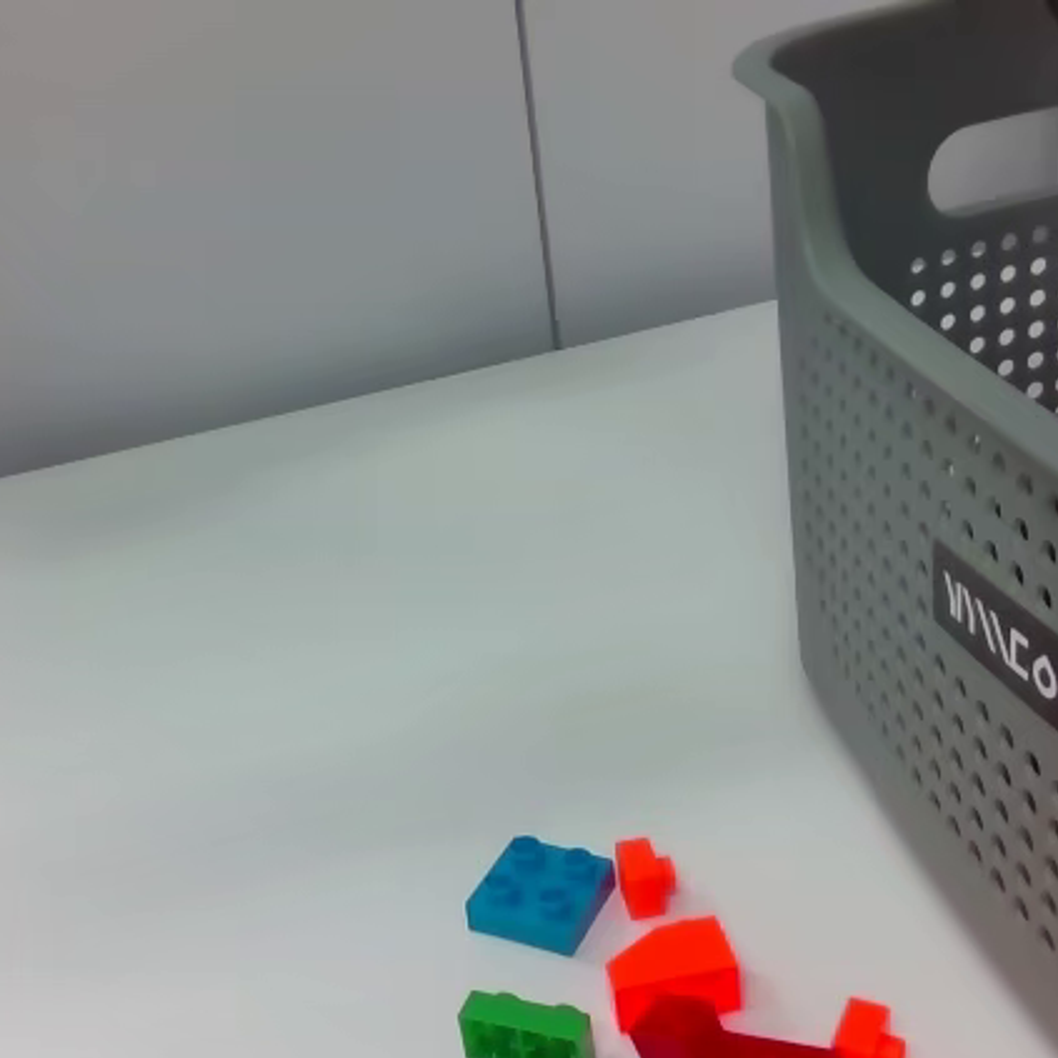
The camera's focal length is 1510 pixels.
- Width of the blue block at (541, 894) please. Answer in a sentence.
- It's about 3.2cm across.
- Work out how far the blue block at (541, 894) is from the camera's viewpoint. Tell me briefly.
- Around 41.4cm.
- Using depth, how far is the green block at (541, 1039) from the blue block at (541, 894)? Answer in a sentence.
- It comes to 5.4cm.
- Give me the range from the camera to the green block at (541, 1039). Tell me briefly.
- Approximately 36.6cm.
